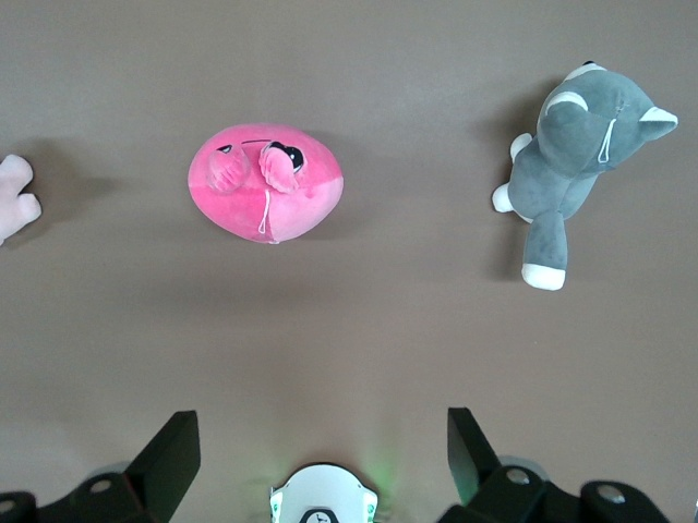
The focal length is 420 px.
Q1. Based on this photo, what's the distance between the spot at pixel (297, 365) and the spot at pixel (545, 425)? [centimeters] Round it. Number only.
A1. 43

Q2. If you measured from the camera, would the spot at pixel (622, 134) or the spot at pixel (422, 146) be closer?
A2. spot at pixel (622, 134)

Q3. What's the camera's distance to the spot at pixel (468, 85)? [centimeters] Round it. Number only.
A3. 57

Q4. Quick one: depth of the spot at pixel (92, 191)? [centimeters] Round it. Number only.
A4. 61

